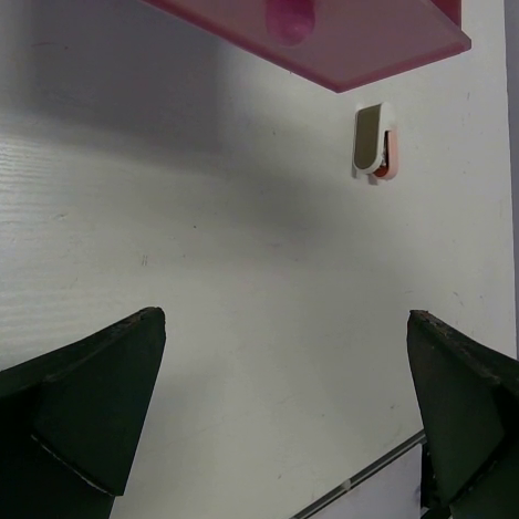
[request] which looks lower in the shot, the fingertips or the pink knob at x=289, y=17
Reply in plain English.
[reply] In the shot, the fingertips appear lower than the pink knob at x=289, y=17.
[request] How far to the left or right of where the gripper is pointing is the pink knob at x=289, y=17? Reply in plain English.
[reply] Close to 1 millimetre to the right.
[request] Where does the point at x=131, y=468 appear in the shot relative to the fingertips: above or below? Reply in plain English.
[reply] The point at x=131, y=468 appears below the fingertips in the shot.
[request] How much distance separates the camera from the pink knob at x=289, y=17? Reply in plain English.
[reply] Estimated at 162 millimetres.
